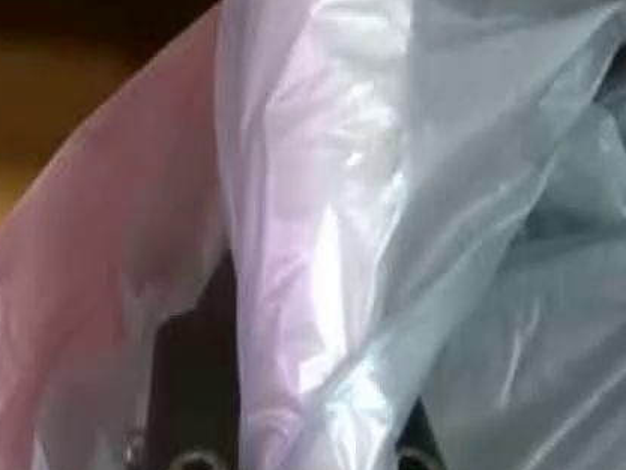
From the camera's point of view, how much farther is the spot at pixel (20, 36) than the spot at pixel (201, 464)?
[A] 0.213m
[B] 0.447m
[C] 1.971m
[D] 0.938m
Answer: [B] 0.447m
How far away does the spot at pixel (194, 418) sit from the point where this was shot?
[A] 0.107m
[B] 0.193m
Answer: [A] 0.107m
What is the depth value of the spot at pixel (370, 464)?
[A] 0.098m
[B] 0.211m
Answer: [A] 0.098m
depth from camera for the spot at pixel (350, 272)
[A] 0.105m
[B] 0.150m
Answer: [A] 0.105m
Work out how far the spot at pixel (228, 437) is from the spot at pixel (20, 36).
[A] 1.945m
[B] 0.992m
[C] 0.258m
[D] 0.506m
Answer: [D] 0.506m
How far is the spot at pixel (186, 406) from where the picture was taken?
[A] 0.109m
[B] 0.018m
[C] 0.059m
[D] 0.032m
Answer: [A] 0.109m
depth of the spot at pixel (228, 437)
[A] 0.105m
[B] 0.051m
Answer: [A] 0.105m
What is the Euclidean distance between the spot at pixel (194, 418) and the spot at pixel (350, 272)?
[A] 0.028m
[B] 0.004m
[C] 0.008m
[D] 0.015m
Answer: [A] 0.028m
